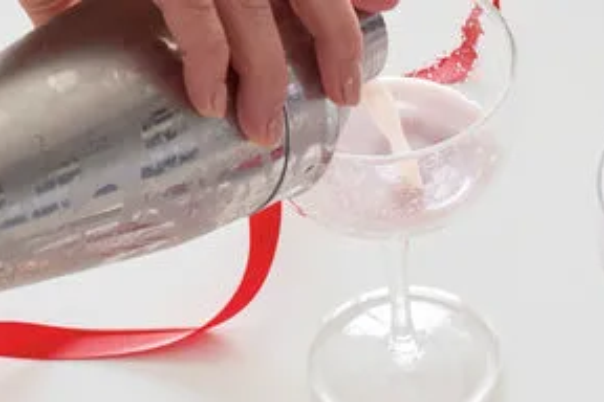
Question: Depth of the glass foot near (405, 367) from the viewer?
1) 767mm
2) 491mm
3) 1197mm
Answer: 3) 1197mm

